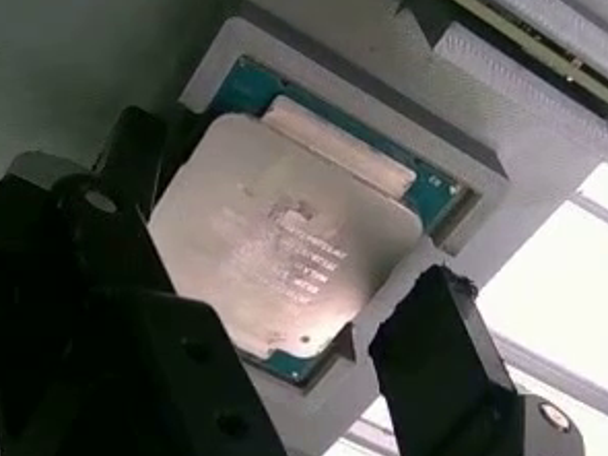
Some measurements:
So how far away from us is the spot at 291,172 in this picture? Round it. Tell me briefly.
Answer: Its depth is about 0.14 meters.
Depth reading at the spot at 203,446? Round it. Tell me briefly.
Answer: It's about 0.07 meters away.
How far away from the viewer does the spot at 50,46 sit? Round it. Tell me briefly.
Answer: The spot at 50,46 sits about 0.14 meters away.
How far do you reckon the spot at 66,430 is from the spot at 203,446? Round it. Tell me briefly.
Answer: About 0.02 meters apart.
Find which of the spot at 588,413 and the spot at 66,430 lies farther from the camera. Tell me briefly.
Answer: The spot at 588,413 is the more distant one.
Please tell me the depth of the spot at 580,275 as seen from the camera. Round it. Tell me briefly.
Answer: Roughly 0.18 meters.
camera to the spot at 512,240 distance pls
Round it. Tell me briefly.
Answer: Around 0.17 meters.
